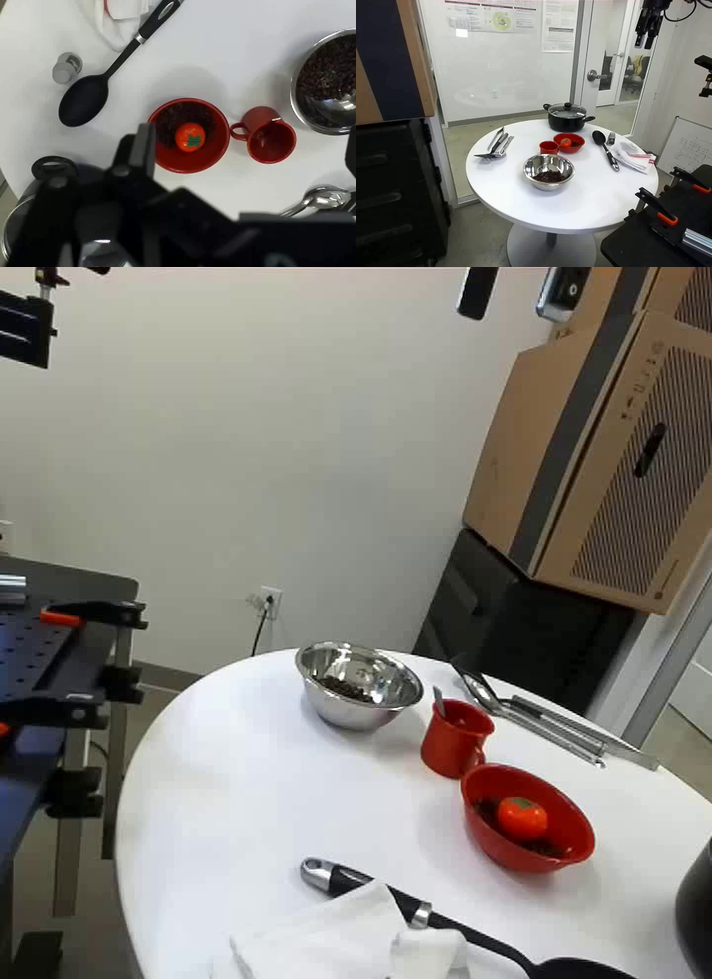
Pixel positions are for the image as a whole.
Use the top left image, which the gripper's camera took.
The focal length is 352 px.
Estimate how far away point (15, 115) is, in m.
0.702
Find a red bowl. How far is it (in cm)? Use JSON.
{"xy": [207, 158], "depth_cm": 70.2}
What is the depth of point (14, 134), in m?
0.717
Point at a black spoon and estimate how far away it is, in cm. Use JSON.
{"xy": [85, 101], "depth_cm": 65.9}
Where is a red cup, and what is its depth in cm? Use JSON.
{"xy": [260, 116], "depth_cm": 68.9}
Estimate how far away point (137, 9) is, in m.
0.612
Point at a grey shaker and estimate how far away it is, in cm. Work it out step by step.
Location: (66, 68)
Edges: (56, 63), (77, 74)
Apparent size = √((77 − 56)² + (74 − 63)²) = 24 px
Real size ≈ 4.2 cm
Depth = focal length × real size / apparent size = 352 × 4.2 / 24 = 61.6 cm
